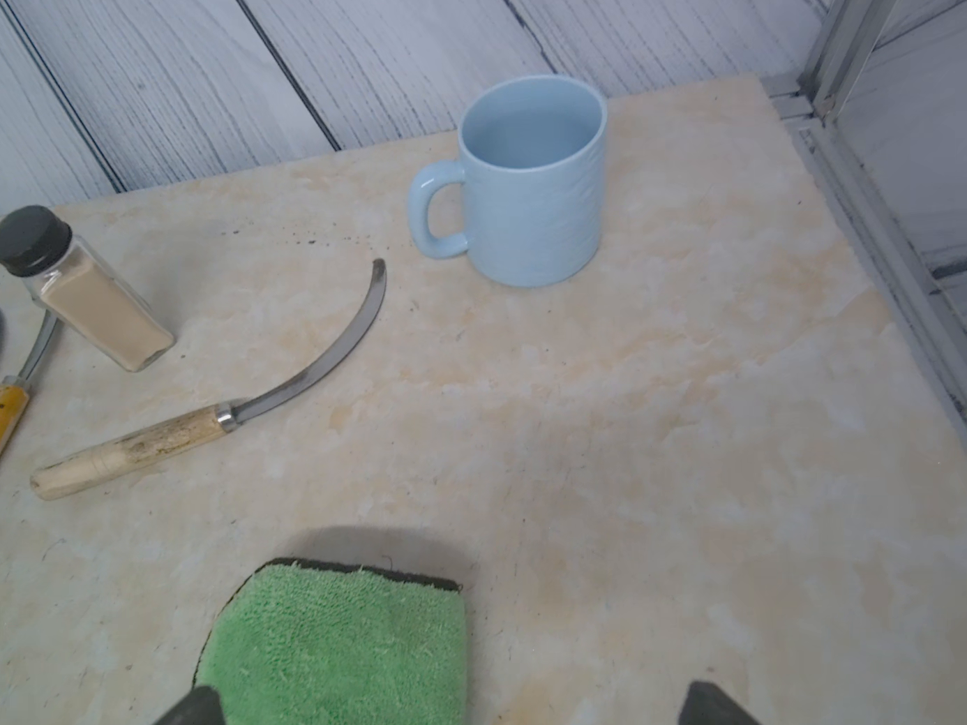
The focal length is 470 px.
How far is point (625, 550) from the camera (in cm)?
24.8
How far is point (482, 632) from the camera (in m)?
0.243
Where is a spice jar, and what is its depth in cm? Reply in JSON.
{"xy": [84, 294], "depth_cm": 29.7}
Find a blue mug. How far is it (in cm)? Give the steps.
Pixel: (526, 185)
Opposite edges: (418, 172), (605, 186)
Span in the image = √((605 − 418)² + (186 − 172)²) = 188 px
Physical span ≈ 11.4 cm
Distance = focal length × physical span / span in the image = 470 × 11.4 / 188 = 28.5 cm
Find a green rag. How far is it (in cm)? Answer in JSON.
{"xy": [347, 679], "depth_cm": 21.2}
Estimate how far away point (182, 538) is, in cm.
29.1
